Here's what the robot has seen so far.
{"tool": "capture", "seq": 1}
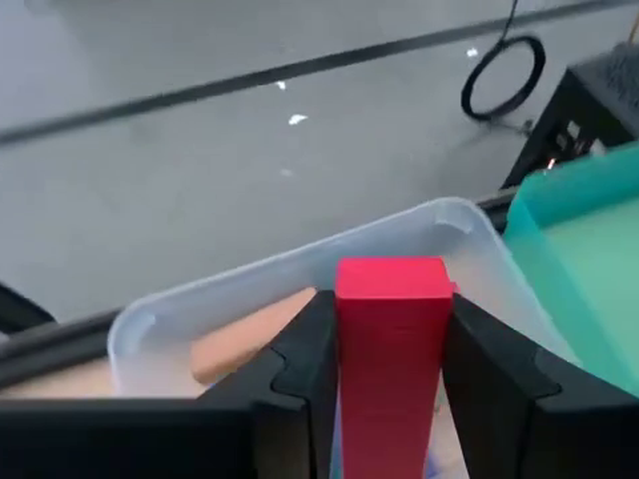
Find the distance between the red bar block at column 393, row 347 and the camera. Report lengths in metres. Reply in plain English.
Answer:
I'd estimate 0.09 m.
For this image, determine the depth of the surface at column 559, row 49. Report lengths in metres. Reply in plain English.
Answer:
Roughly 1.52 m.
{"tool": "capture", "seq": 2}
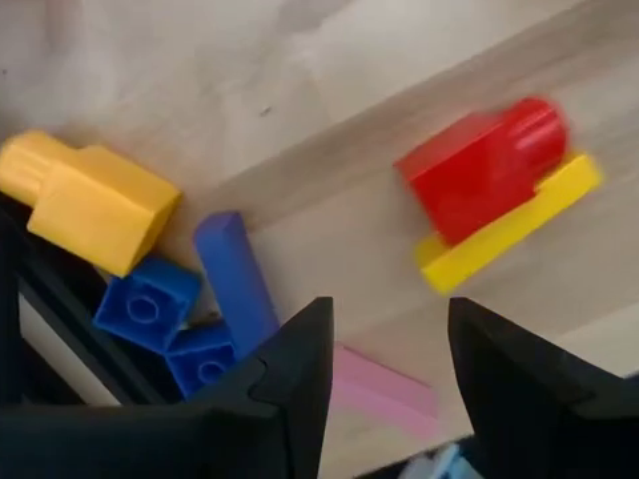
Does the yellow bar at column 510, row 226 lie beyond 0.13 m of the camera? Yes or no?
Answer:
Yes.
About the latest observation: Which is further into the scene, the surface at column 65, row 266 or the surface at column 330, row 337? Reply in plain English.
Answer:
The surface at column 65, row 266, it's more distant.
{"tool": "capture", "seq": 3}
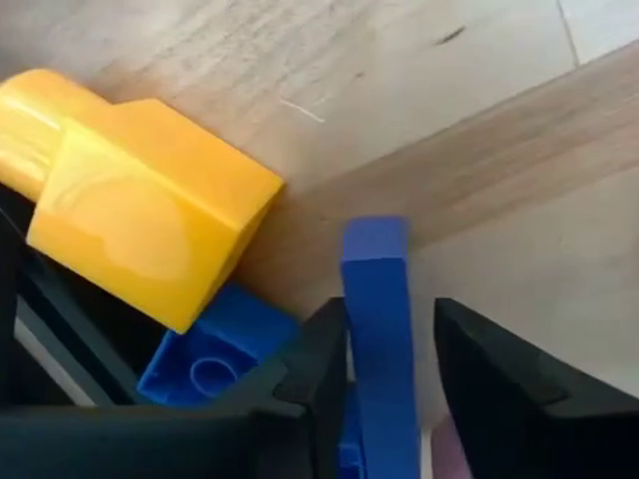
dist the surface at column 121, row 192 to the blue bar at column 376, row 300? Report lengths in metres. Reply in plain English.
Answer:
Close to 0.05 m.
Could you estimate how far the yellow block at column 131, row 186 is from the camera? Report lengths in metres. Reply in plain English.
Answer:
I'd estimate 0.08 m.
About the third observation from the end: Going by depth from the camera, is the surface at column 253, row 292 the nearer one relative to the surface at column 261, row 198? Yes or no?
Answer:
Yes.
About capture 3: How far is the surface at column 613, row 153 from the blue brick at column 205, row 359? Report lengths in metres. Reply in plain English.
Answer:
It comes to 0.10 m.
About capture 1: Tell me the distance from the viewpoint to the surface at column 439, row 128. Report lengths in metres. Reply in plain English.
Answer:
1.38 m, roughly.
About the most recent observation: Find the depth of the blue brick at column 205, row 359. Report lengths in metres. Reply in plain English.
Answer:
Its depth is about 0.10 m.
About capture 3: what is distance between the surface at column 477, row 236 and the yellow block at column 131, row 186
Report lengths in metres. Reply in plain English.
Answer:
About 0.08 m apart.
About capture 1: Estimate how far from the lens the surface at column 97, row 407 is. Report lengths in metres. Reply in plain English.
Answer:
Estimated at 0.04 m.
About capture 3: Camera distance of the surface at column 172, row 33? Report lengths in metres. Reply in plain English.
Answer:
About 0.10 m.
